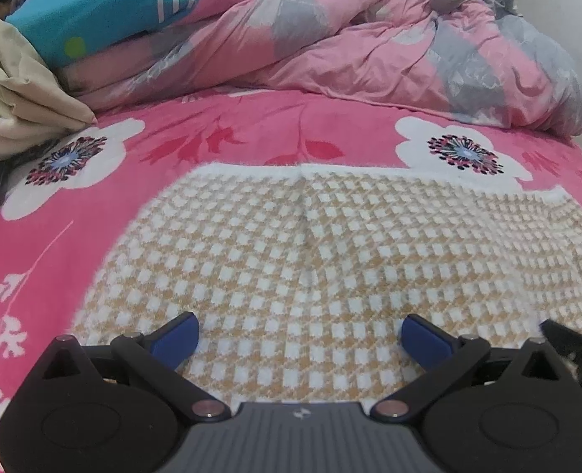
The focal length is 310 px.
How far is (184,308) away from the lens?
14.9cm

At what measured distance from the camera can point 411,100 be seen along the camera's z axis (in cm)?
52.2

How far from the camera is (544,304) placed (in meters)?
0.157

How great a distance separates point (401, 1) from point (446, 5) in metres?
0.133

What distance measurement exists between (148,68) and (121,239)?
1.489 ft

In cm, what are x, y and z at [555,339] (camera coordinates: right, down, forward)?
(16.4, 6.3, 13.3)

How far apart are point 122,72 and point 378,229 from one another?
1.790 ft

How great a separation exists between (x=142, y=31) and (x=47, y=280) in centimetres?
47.4

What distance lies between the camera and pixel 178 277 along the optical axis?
16.2cm

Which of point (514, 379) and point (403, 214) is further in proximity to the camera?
point (403, 214)

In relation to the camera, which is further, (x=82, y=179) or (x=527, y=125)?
(x=527, y=125)

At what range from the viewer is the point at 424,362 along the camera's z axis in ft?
0.359

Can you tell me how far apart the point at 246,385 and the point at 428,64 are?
63.6cm

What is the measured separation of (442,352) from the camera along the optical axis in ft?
0.319

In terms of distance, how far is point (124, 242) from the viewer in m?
0.174

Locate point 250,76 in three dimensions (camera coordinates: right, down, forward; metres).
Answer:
(-0.085, -0.327, 0.573)

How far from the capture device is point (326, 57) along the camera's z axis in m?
0.543

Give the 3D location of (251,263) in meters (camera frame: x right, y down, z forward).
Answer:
(-0.023, 0.016, 0.180)

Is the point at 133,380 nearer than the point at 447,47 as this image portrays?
Yes

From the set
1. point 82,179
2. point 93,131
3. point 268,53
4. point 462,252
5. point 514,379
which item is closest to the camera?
point 514,379

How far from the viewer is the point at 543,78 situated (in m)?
0.479

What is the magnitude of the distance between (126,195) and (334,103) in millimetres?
384

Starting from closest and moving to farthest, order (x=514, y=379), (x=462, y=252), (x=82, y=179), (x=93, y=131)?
1. (x=514, y=379)
2. (x=462, y=252)
3. (x=82, y=179)
4. (x=93, y=131)
